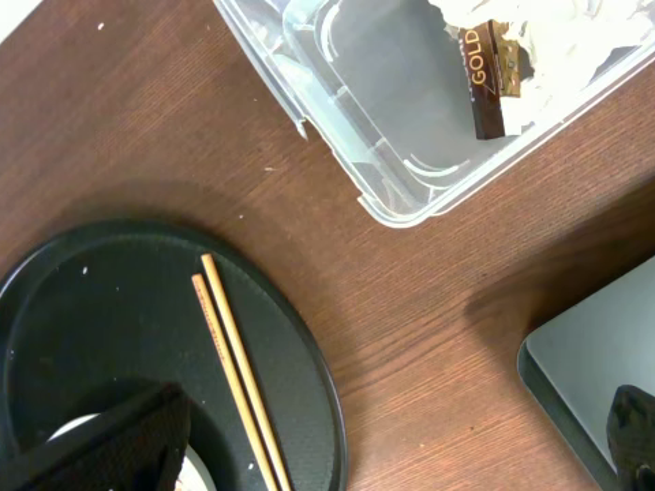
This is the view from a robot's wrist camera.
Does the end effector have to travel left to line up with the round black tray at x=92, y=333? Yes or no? Yes.
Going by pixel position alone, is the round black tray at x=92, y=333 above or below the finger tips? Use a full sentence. The round black tray at x=92, y=333 appears above the finger tips in the photo.
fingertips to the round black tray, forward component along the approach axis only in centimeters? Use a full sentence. Looking down the gripper's axis, the fingertips are behind the round black tray by 25.0 cm.
